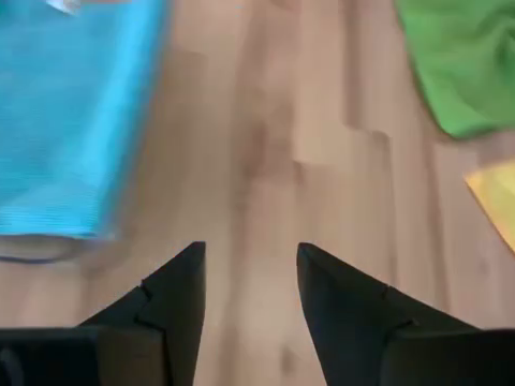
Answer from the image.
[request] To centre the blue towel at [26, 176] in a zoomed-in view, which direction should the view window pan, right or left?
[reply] left
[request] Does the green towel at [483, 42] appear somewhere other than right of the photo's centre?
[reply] no
